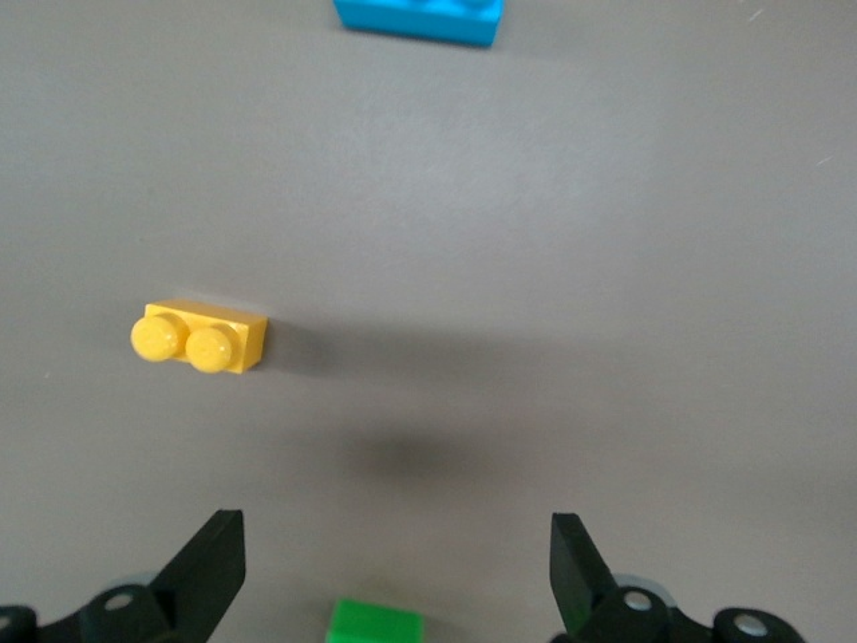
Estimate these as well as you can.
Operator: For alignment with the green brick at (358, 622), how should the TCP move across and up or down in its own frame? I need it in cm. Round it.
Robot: 4 centimeters to the left, 16 centimeters down
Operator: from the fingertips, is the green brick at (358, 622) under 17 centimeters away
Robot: no
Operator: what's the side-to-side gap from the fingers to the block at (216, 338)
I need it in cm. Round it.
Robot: 11 centimeters to the left
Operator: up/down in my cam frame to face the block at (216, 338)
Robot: up
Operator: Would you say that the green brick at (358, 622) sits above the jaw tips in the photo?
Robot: no
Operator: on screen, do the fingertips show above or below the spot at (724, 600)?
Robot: above
